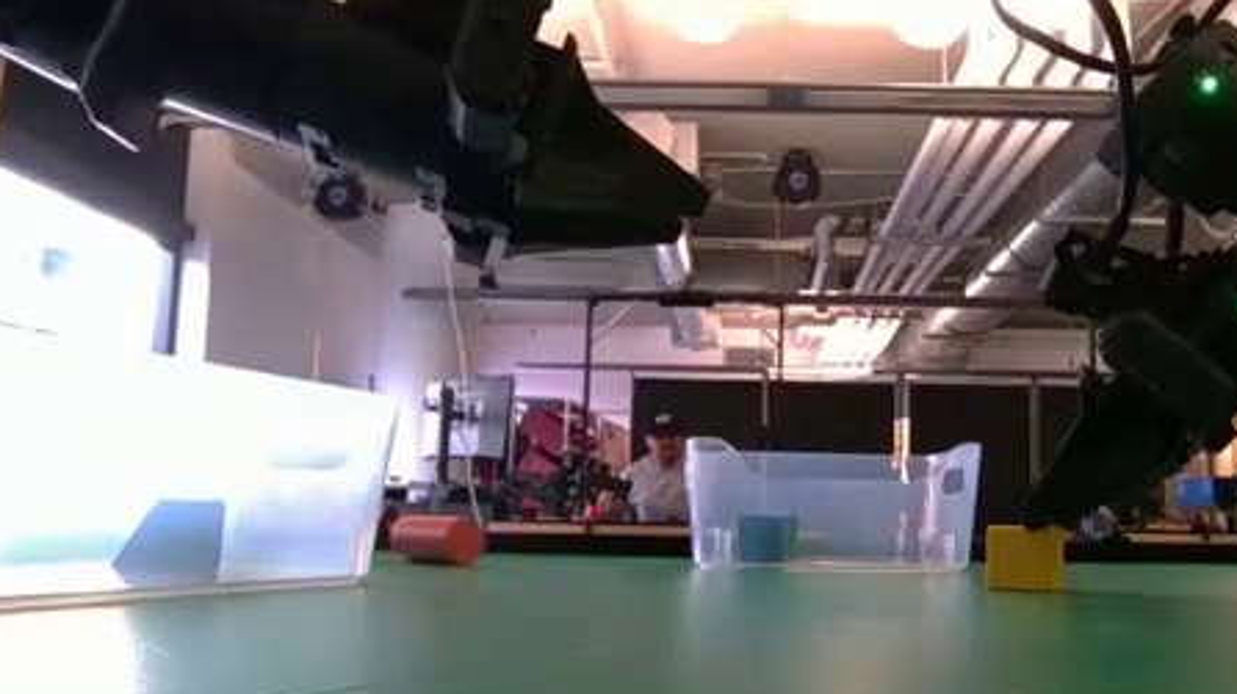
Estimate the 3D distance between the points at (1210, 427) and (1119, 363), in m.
0.039
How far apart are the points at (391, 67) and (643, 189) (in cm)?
9.7
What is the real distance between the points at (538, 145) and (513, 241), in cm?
8.1
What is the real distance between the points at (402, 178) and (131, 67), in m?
0.092
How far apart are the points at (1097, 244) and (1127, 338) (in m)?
0.073
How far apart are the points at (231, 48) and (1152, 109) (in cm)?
36.5
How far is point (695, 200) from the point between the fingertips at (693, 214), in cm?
2.2
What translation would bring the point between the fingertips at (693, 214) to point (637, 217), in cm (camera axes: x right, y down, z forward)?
-2.5, -0.2, 1.2
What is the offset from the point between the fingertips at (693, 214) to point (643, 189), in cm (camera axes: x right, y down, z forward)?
-1.7, -0.1, -3.5
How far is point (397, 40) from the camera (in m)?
0.324
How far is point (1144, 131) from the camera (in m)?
0.403
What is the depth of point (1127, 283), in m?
0.400
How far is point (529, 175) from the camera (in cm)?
30.9
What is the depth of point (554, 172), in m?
0.324
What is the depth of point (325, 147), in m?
0.334
